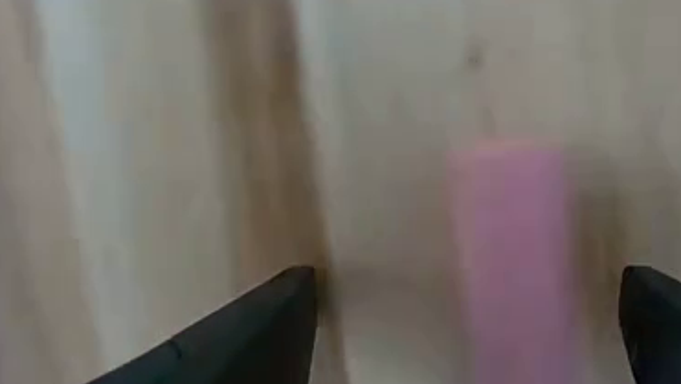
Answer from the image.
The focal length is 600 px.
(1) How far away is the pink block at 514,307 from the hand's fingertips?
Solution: The gap is 0.4 in.
